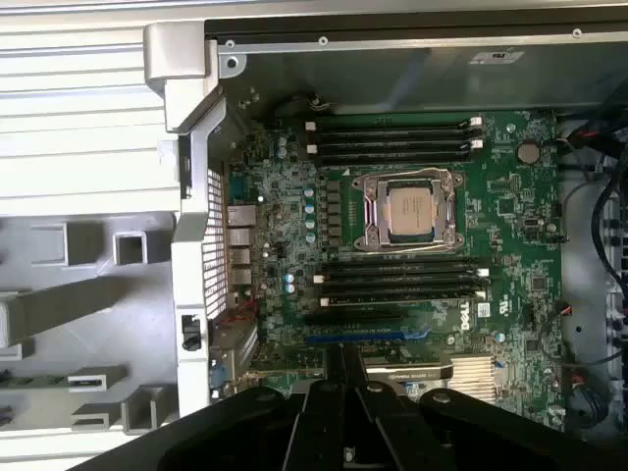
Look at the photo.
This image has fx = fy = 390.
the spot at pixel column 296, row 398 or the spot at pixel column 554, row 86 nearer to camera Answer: spot at pixel column 296, row 398
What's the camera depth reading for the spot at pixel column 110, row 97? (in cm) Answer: 37.6
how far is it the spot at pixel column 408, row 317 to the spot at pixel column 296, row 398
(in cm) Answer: 27.0
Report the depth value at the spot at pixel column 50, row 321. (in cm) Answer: 27.8
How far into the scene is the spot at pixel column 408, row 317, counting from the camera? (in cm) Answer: 35.8
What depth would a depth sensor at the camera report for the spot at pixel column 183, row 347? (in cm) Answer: 20.8
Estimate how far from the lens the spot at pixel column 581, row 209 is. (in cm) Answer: 35.4
